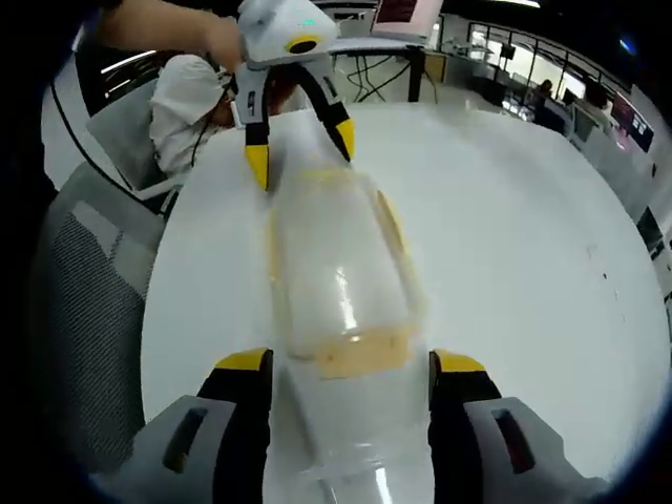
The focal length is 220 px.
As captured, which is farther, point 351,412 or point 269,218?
point 269,218

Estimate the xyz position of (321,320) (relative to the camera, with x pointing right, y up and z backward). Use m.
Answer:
(-0.016, -0.047, -0.156)

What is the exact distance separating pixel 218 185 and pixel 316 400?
10.91 inches

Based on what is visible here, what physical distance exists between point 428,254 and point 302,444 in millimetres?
180

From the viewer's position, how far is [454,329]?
0.15 meters

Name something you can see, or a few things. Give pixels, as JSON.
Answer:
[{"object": "office chair", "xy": [85, 294]}]

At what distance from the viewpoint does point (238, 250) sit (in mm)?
194

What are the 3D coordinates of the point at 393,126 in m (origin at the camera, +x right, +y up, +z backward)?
(0.081, 0.216, -0.322)

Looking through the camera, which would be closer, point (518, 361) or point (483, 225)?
point (518, 361)

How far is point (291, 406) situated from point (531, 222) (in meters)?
0.32

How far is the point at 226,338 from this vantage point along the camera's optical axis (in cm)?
14.9

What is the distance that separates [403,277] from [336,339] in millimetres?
71

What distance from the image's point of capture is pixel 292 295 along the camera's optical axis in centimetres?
16.8

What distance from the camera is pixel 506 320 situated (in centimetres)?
14.5

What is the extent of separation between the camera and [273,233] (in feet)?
0.67

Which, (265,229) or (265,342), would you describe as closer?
(265,342)

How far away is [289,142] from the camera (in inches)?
11.88

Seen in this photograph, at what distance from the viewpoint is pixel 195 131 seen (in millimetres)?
458
